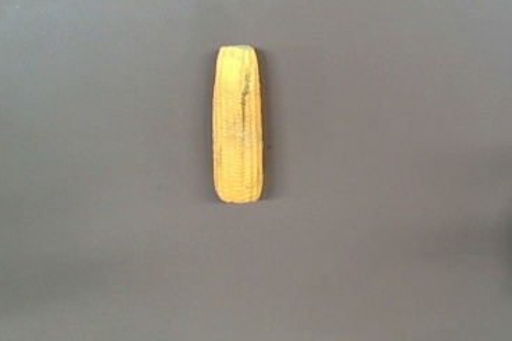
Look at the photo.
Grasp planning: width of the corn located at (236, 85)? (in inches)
Approximately 2 in.
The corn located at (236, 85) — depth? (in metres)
Around 0.51 m.
